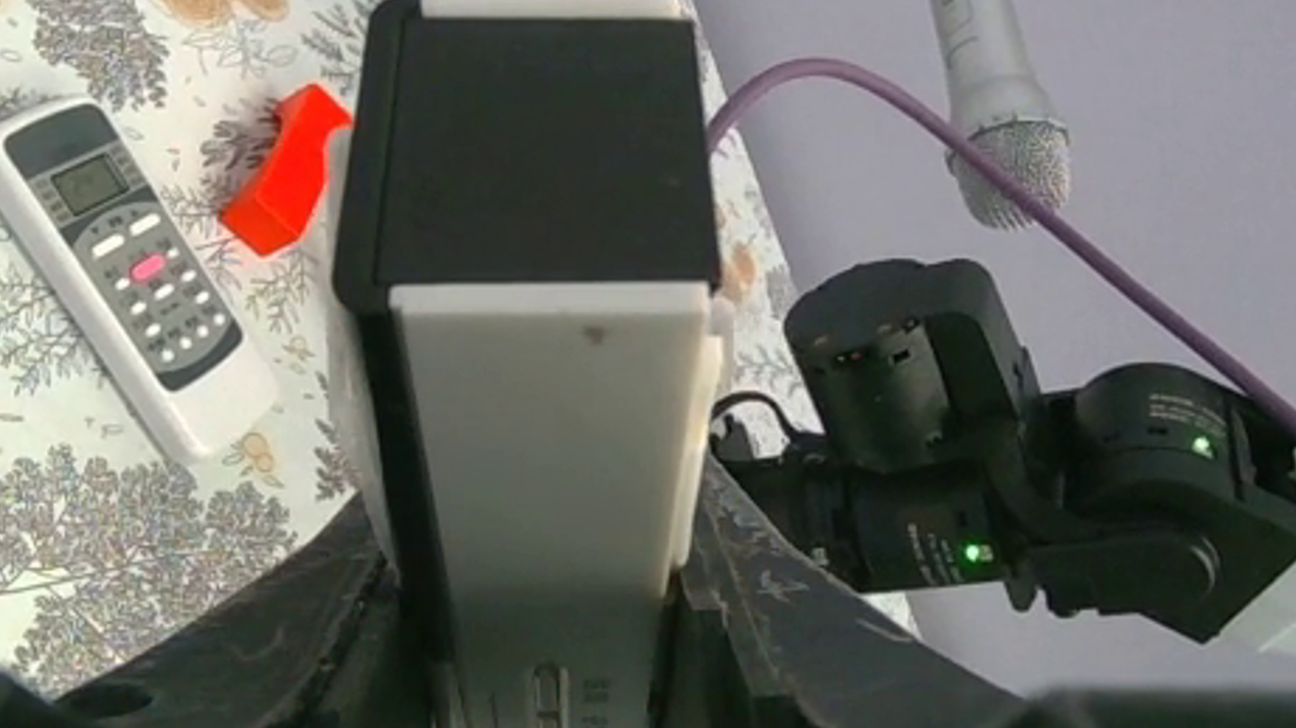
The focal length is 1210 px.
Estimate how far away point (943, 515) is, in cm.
42.0
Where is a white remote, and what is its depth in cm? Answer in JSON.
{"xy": [57, 170], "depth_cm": 41.0}
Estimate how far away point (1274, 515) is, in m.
0.374
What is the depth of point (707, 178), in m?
0.077
